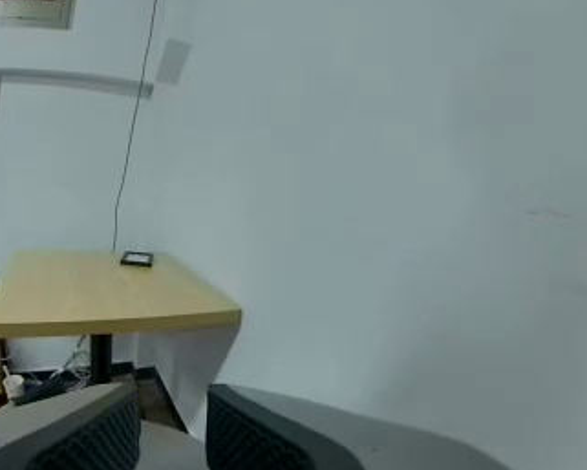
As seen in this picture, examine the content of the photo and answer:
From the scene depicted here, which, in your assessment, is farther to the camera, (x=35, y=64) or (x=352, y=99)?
(x=35, y=64)

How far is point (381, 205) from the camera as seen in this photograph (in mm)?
456

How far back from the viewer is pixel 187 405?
89.9 cm

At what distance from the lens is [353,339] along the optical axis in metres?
0.476

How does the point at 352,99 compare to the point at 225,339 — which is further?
the point at 225,339

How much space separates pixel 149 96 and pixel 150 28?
1.049 feet

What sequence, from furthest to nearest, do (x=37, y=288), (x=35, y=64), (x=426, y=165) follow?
(x=35, y=64)
(x=37, y=288)
(x=426, y=165)

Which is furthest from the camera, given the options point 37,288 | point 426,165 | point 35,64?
point 35,64

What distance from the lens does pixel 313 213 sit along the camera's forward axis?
0.552 meters

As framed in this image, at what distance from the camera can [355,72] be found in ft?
1.565

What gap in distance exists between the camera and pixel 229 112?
763 mm

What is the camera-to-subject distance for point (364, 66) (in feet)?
1.520

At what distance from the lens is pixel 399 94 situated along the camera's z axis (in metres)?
0.426

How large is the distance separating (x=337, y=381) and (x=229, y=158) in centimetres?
61.0

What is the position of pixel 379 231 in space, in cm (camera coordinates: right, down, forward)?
(13.5, -0.6, 45.8)

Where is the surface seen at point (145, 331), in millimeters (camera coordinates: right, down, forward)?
(-301, 212, 505)

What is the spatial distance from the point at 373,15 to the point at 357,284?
1.500 feet

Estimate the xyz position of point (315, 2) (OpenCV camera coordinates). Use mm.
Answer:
(87, -488, 521)

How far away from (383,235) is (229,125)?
54.0 centimetres

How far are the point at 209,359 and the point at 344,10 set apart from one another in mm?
957

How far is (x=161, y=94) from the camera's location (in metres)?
1.068

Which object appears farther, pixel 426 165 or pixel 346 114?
pixel 346 114

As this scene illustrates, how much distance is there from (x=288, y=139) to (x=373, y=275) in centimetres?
32.9
